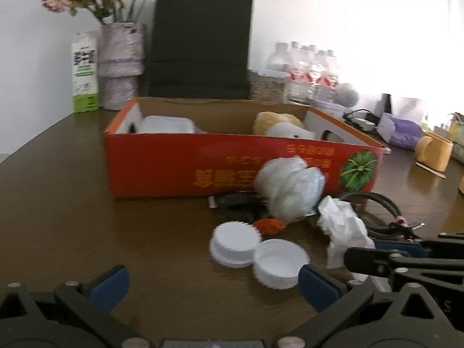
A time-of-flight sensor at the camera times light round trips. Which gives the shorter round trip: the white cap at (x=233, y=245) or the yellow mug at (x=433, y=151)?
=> The white cap.
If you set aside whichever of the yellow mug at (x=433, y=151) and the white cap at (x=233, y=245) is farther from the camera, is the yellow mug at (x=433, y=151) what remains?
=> No.
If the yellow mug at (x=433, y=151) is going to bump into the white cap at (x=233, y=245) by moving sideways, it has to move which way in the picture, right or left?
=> Left.
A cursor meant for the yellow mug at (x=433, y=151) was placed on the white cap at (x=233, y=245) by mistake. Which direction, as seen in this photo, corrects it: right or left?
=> Right.
